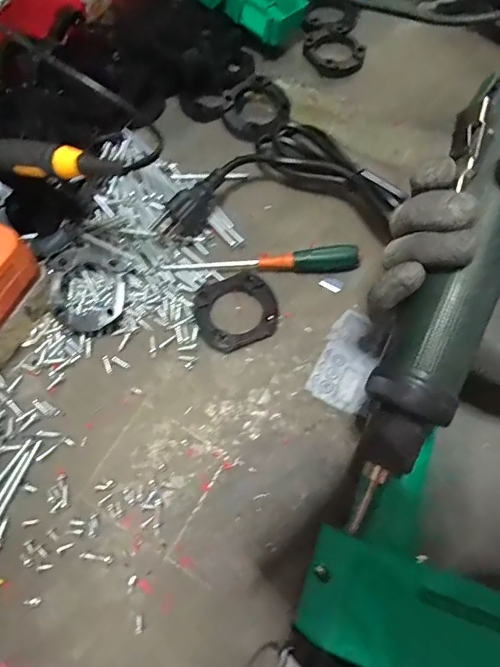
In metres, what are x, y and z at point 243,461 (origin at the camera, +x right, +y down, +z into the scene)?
(-0.004, 0.081, 0.278)

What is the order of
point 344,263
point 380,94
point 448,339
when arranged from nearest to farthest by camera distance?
point 448,339
point 344,263
point 380,94

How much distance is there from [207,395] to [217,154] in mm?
369

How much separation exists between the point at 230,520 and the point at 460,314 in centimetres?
17.3

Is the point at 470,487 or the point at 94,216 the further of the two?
the point at 94,216

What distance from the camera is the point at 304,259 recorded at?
318 mm

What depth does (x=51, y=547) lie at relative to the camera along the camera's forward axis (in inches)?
10.16

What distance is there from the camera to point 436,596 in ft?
0.665

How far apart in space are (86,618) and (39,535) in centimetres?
5.4

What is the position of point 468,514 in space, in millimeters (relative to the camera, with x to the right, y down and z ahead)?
(130, 107, 261)

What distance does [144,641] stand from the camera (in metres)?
0.240

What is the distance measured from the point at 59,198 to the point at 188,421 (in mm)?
189

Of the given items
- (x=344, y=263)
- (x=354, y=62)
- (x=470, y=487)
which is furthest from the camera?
(x=354, y=62)

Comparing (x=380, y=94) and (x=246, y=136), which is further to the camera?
(x=380, y=94)

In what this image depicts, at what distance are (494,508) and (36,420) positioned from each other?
0.290 m

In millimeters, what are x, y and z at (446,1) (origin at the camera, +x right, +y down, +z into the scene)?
(190, -321, 425)

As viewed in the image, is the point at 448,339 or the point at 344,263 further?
the point at 344,263

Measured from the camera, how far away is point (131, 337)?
309 millimetres

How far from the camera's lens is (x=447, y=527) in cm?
25.8

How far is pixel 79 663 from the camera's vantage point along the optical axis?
9.35 inches

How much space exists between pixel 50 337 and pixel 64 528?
12.5 centimetres

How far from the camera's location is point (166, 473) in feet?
0.899

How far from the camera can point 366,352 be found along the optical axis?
0.984ft
